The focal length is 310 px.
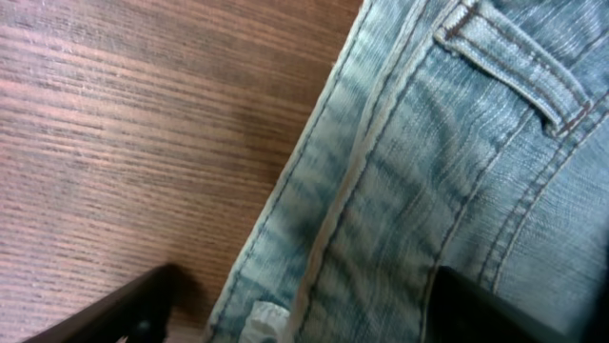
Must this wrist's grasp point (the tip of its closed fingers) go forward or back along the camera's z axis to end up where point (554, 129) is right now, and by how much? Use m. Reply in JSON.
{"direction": "forward", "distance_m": 0.018}

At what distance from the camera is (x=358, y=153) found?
4.13 inches

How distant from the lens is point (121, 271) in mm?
97

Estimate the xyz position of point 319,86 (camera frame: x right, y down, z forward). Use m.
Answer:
(0.005, -0.029, 0.104)

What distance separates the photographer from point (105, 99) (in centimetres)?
8.9

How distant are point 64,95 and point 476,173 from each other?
0.13m

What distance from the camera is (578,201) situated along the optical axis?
12.1cm

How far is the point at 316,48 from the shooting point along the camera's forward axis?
10.3 centimetres

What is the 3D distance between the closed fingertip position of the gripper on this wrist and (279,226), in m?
0.02

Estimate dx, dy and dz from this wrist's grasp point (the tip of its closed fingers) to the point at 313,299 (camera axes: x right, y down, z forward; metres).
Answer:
(0.004, 0.010, 0.012)

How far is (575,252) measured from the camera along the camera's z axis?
0.12m

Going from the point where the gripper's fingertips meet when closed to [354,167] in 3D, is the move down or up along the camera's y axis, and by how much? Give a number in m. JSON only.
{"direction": "up", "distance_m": 0.035}

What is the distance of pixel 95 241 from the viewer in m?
0.09

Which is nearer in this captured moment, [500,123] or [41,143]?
[41,143]

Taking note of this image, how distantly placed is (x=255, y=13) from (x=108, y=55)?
4.5cm

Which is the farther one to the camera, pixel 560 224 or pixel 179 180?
pixel 560 224

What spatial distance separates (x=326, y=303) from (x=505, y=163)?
0.08 meters

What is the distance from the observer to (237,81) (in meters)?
0.10

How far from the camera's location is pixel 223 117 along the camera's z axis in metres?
0.10

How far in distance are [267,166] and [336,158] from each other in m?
0.02

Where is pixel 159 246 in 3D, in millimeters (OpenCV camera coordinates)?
(-47, 24, 99)

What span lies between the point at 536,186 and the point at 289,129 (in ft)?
0.32

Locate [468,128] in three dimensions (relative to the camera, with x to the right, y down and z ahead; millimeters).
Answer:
(57, -15, 107)

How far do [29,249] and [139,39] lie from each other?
69 mm
